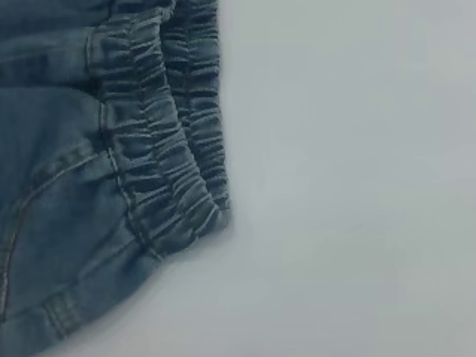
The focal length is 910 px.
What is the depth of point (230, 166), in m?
0.507
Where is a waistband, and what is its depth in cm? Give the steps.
Pixel: (164, 96)
Edges: (100, 90), (216, 85)
Size in the image = √((216 − 100)² + (90 − 85)²) = 116 px
Physical size ≈ 6.6 cm
Distance = focal length × physical size ÷ size in the image = 910 × 6.6 ÷ 116 = 51.8 cm
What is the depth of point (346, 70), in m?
0.537
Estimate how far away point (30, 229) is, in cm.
46.6
